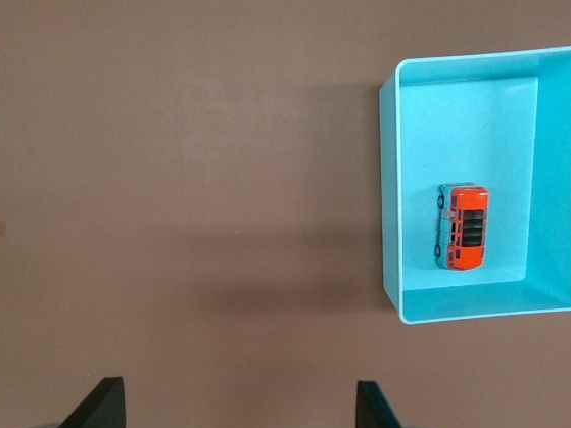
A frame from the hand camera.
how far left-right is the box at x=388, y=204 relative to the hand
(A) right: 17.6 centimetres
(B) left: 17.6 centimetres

A

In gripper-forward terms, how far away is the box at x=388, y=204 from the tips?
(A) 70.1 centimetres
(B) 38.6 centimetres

B

